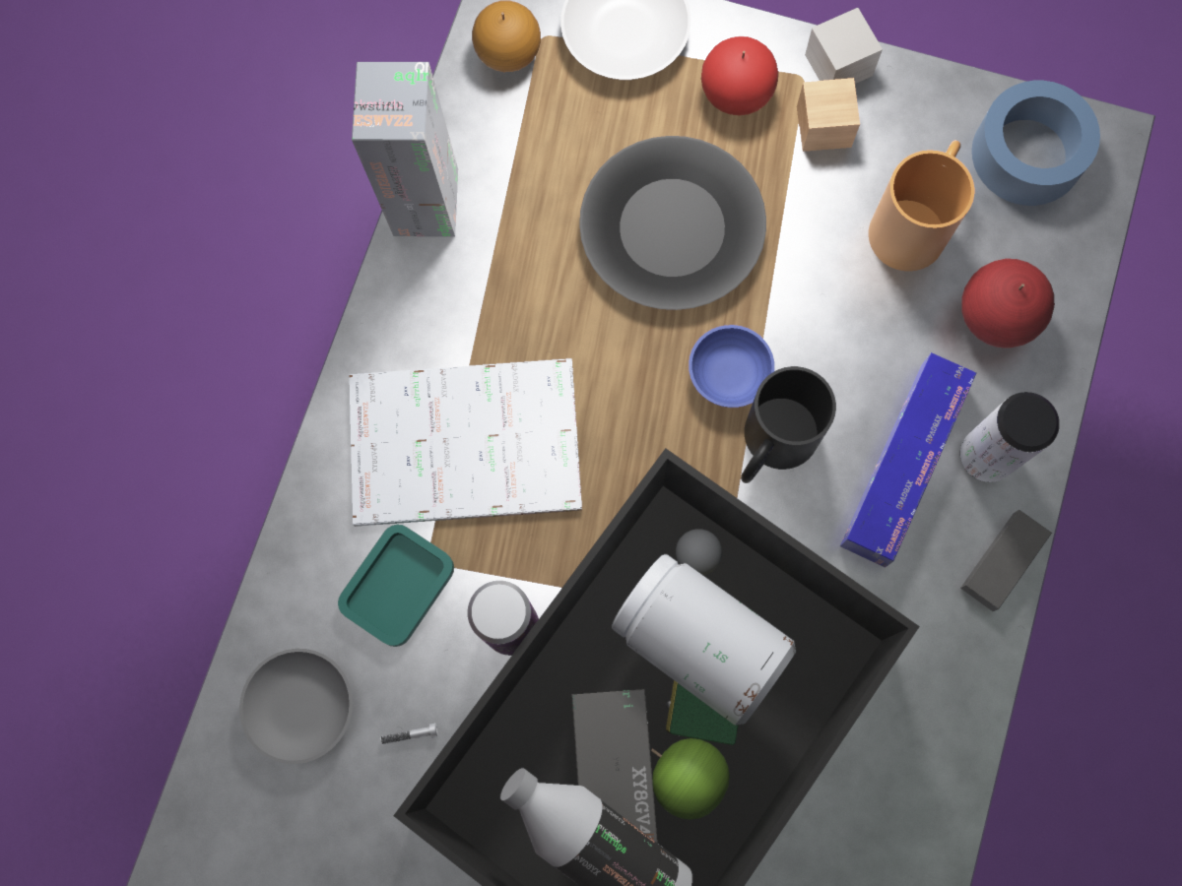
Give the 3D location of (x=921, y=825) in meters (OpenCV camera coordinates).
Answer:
(0.295, 0.341, 1.169)

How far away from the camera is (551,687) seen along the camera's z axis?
3.942ft

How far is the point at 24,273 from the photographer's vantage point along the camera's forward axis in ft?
6.72

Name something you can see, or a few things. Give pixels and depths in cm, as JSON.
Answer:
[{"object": "mug", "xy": [790, 417], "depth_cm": 125.5}, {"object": "ball", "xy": [699, 550], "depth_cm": 118.5}]

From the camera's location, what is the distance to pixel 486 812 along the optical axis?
3.862 feet

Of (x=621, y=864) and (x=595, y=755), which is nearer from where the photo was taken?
(x=621, y=864)

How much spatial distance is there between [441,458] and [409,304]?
0.534 ft

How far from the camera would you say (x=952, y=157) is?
3.943 feet

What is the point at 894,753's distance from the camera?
1184mm

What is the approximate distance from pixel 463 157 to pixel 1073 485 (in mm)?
1094

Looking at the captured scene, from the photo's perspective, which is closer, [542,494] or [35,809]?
[542,494]

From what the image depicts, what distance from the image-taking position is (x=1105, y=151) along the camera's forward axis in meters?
1.32

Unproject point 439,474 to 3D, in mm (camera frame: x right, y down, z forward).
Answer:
(-143, 30, 1244)

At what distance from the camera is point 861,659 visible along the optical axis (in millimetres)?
1202

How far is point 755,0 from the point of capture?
6.999 ft

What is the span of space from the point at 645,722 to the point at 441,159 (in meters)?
0.54

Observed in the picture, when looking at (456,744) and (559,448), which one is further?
(559,448)

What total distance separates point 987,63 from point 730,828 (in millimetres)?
1424
